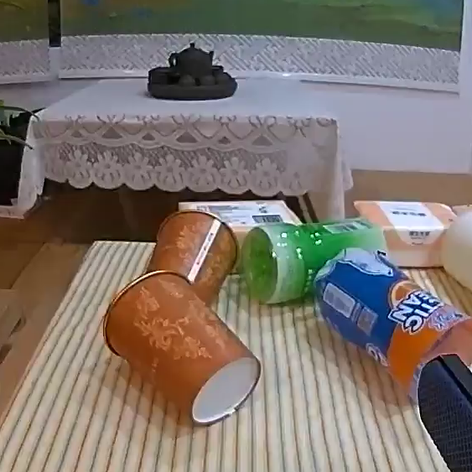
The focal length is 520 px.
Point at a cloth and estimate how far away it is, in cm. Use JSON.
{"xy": [263, 141], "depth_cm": 114.4}
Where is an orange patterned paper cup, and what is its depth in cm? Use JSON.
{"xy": [174, 341], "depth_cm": 29.3}
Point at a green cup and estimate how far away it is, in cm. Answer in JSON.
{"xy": [282, 255], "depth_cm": 40.1}
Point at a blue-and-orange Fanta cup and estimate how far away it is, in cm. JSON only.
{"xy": [370, 300], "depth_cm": 33.7}
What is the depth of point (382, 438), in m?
0.280
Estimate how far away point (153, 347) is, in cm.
29.7
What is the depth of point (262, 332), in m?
0.393
